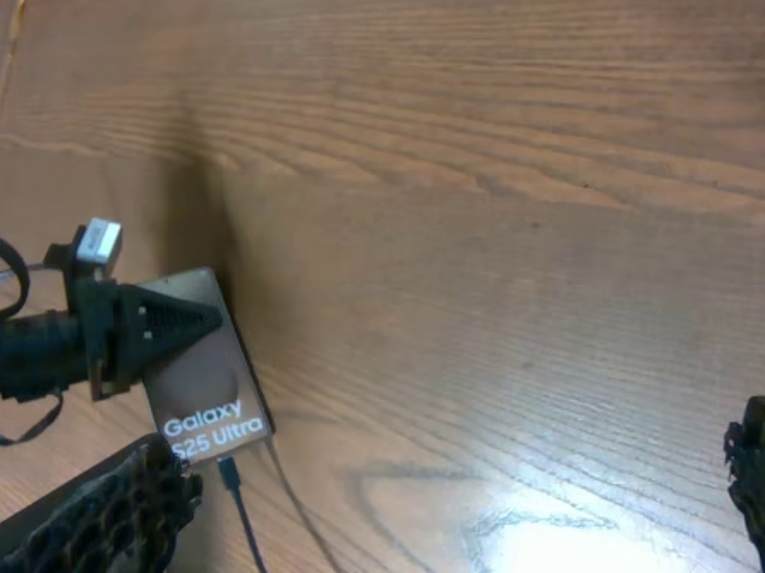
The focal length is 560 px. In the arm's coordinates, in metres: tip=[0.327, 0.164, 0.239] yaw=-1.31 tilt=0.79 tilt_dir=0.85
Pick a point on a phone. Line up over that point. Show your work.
Phone: at (203, 383)
Going straight down, the gripper lands at: (654, 404)
Offset right in the image ≈ -0.326 m
Offset up in the image ≈ 0.007 m
Image right, in the arm's axes = (cos(yaw), sin(yaw)) = (cos(-1.31), sin(-1.31)) = (0.258, -0.966)
Image up, in the arm's axes = (-sin(yaw), cos(yaw)) = (0.966, 0.258)
Move = offset right × image right + offset up × image up = -0.326 × (0.258, -0.966) + 0.007 × (0.966, 0.258) = (-0.077, 0.317) m
Target = tip + move = (0.327, 0.164) + (-0.077, 0.317) = (0.250, 0.481) m
Distance to move = √((-0.077)² + 0.317²) = 0.326 m
Already lined up (within 0.02 m)? 0.326 ≥ 0.02, so no
